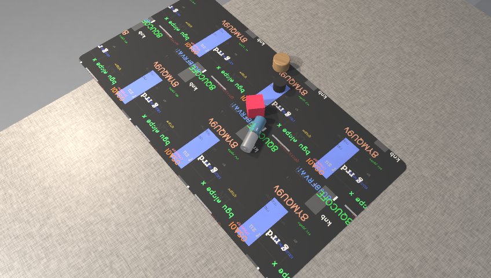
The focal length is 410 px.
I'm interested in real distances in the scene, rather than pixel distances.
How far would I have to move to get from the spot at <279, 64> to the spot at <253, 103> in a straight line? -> 111 millimeters
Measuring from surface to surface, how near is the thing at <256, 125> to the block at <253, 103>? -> 6 millimeters
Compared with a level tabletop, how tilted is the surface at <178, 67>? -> 0°
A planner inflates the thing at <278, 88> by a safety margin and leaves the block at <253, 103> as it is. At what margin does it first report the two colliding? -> 38 millimeters
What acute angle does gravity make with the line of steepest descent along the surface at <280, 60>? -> 90°
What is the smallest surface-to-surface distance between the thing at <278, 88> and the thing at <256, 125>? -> 75 millimeters
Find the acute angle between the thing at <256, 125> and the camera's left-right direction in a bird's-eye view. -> 65°
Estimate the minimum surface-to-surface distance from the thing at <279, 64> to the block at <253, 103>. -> 82 millimeters
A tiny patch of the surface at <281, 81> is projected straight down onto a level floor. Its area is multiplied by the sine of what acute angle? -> 90°
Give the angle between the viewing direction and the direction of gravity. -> 29°
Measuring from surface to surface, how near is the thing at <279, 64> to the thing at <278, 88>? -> 24 millimeters
